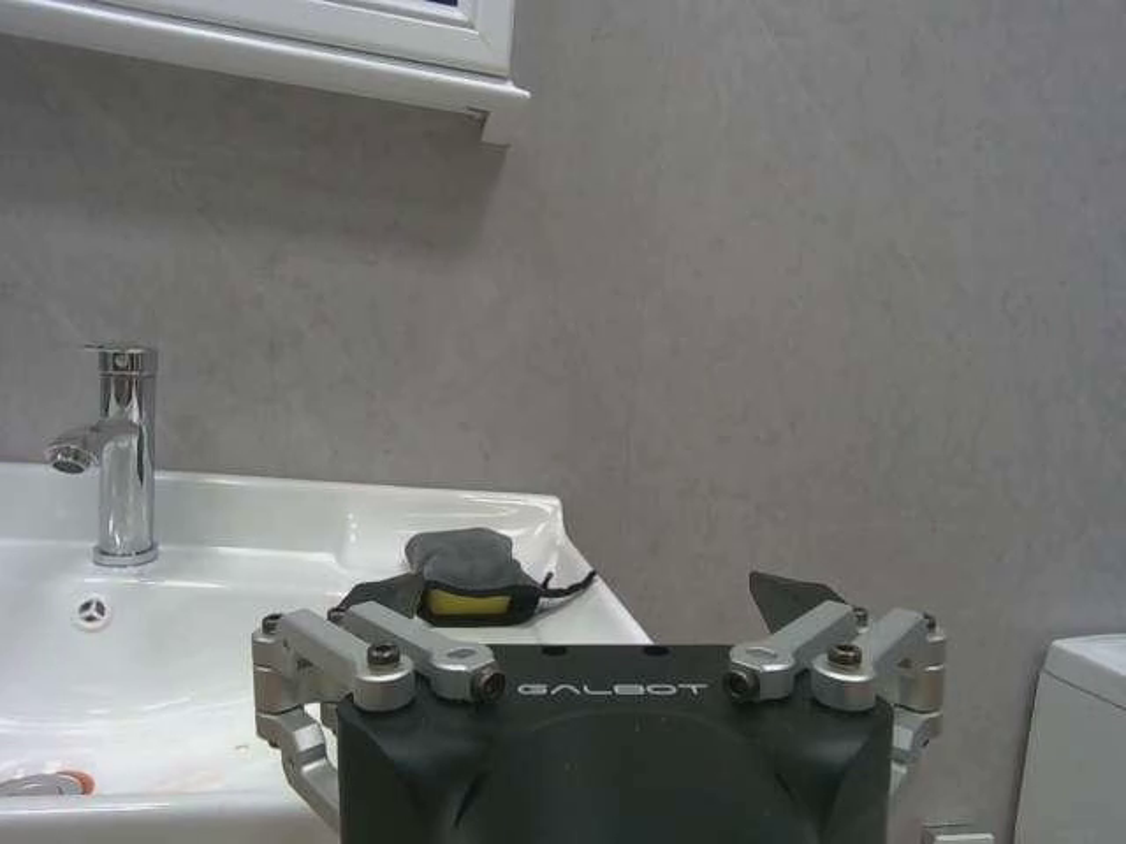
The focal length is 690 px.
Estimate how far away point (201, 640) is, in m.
0.569
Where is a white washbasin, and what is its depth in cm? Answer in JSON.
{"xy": [124, 663], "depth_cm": 55.5}
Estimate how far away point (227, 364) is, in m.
0.681
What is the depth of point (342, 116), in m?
0.680
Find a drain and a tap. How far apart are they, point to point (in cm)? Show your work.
Drain: pixel (92, 616), depth ≈ 55.6 cm
Tap: pixel (115, 443), depth ≈ 58.2 cm
Offset across the image ≈ 14.0 cm
Depth offset = 58.2 - 55.6 = 2.6 cm
Straight-line distance = √(offset across the image² + depth offset²) = √(14.0² + 2.6²) = 14.2 cm
